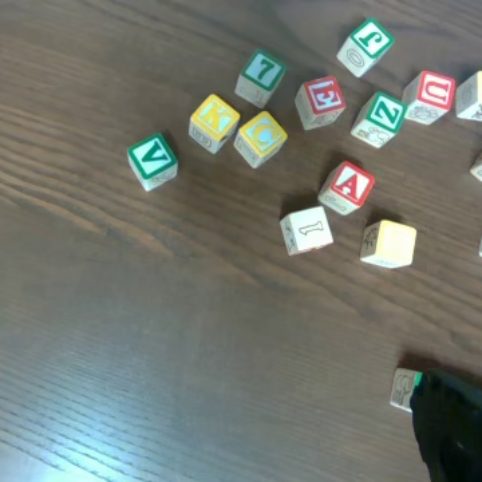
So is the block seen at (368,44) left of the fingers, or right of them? right
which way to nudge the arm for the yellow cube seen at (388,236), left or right right
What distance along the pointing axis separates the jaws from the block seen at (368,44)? 336mm
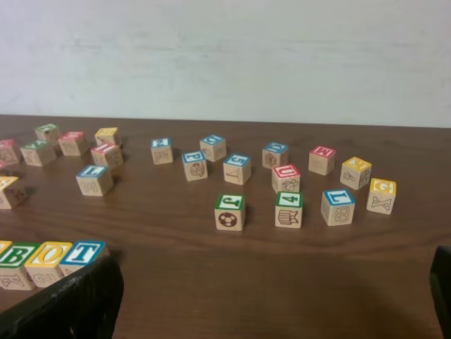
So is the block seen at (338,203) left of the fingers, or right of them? right
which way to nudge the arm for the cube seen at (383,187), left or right right
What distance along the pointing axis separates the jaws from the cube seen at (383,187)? 261mm
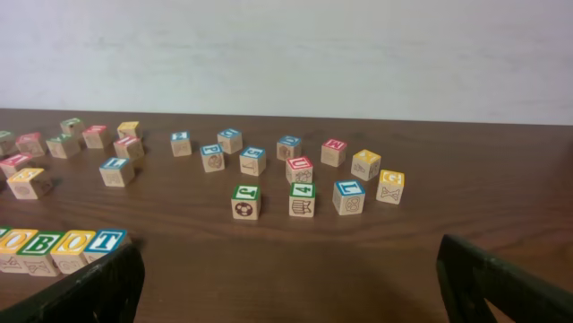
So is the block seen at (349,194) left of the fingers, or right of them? right
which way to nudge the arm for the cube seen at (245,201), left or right left
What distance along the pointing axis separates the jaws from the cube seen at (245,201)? 217mm
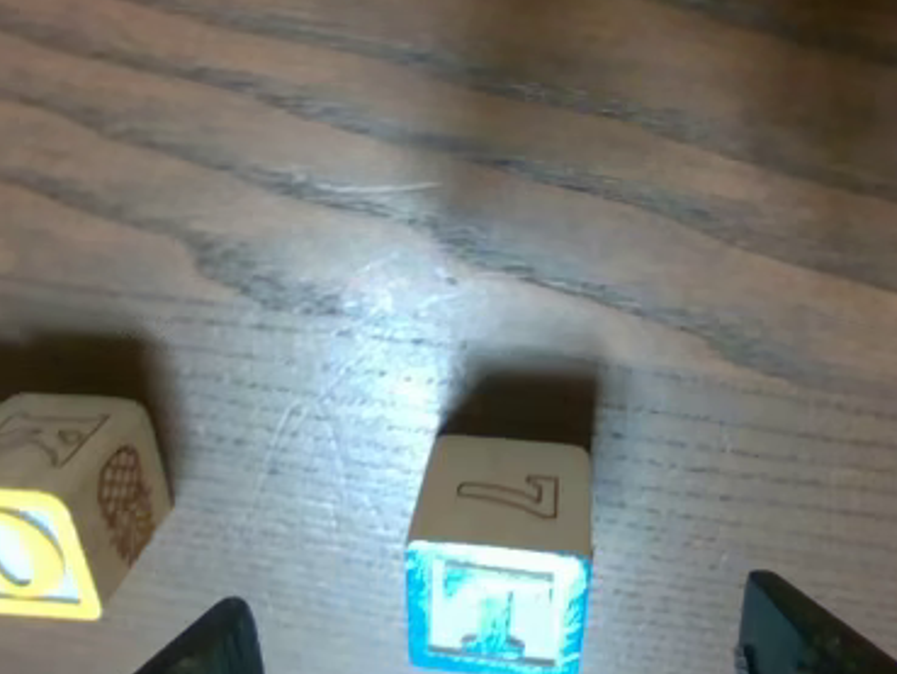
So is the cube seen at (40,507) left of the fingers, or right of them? left
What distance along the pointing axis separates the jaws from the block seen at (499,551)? 30mm
